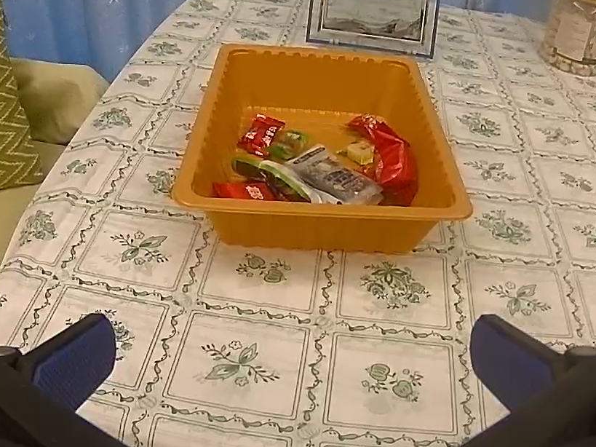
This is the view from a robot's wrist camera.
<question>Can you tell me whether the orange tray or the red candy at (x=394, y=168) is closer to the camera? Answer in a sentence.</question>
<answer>Between the red candy at (x=394, y=168) and the orange tray, the nearer to the camera turns out to be the red candy.</answer>
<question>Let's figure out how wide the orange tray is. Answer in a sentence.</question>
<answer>The orange tray is approximately 21.4 cm in width.</answer>
